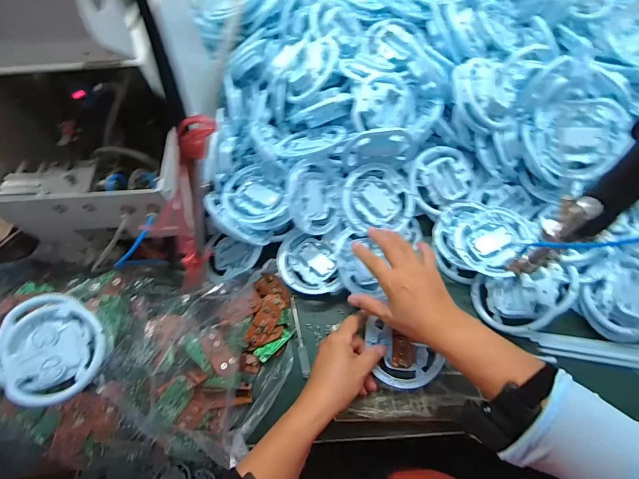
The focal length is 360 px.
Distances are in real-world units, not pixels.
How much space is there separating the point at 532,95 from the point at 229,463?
61.7 cm

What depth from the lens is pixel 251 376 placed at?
1.632 ft

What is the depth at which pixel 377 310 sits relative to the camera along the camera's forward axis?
0.435 meters

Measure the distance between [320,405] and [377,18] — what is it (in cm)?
61.5

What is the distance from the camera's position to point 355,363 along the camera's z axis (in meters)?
0.411

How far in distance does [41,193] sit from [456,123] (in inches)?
21.41

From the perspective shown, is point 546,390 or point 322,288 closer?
point 546,390

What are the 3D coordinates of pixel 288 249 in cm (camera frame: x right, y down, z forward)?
(-4.6, 1.4, 53.6)

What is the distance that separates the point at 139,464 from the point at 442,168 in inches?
44.68

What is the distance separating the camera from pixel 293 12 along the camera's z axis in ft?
1.944

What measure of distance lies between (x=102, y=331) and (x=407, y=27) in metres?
0.633

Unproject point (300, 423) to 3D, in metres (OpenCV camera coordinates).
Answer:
(-0.020, 0.196, 0.388)

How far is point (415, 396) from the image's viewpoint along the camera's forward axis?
457 millimetres

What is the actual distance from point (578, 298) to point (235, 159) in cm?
53.2

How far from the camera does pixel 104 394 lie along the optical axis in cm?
40.6

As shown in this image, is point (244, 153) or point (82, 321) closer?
point (82, 321)

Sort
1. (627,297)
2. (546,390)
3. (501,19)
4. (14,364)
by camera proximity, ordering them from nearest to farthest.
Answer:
1. (546,390)
2. (14,364)
3. (627,297)
4. (501,19)

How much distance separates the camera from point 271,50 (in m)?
0.602

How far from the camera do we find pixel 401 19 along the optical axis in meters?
0.611

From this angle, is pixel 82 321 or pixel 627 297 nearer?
pixel 82 321

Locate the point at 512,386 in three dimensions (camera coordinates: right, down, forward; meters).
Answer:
(0.188, 0.143, 0.351)

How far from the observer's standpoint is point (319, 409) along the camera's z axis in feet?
1.281

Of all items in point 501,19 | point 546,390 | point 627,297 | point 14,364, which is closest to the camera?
point 546,390
